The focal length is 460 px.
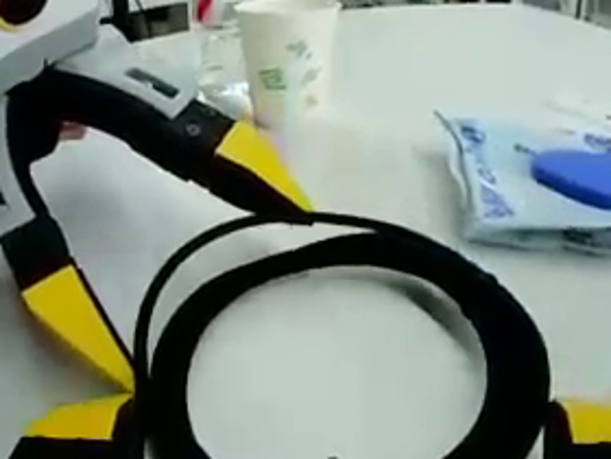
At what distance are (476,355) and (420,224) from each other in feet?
0.271

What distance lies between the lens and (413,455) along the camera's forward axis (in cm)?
12.6

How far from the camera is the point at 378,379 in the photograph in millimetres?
151

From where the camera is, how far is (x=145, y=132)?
0.570ft

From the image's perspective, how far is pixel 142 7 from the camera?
5.699 feet

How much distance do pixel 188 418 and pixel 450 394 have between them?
8.7cm

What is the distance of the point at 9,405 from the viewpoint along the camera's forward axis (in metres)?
0.137

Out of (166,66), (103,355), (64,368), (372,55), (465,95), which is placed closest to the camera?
(103,355)

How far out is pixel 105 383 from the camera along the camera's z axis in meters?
0.150

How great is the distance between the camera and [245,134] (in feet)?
0.588

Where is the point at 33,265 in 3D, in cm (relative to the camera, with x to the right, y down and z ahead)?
(-8.9, 1.3, 13.2)

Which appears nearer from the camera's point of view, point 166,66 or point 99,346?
point 99,346

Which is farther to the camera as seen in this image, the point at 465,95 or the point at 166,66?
the point at 465,95

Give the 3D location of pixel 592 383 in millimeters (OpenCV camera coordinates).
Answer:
(103, 58, 138)

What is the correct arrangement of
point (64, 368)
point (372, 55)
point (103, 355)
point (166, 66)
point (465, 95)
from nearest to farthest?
1. point (103, 355)
2. point (64, 368)
3. point (166, 66)
4. point (465, 95)
5. point (372, 55)

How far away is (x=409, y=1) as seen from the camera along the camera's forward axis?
3.244 meters

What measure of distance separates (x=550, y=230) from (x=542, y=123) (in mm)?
171

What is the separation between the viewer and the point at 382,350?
16.2 cm

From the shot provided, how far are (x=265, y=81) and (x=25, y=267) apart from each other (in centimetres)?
20.2

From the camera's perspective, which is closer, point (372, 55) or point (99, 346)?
point (99, 346)

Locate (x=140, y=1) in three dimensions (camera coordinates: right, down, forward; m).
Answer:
(-0.721, -0.959, 1.713)

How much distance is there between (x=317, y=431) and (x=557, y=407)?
7.3 centimetres

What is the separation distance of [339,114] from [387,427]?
0.248 m
